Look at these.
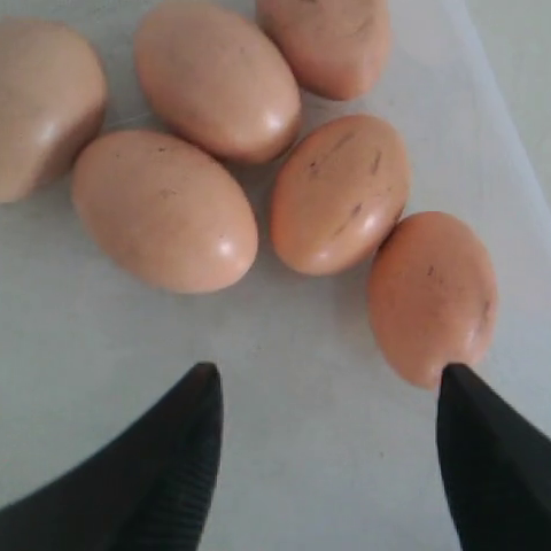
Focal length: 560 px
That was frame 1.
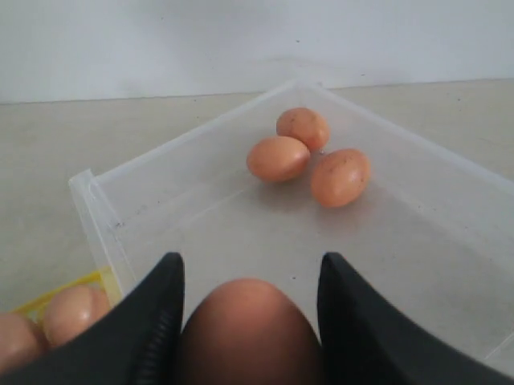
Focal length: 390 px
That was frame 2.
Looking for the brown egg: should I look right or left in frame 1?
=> left
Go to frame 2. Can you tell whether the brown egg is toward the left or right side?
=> right
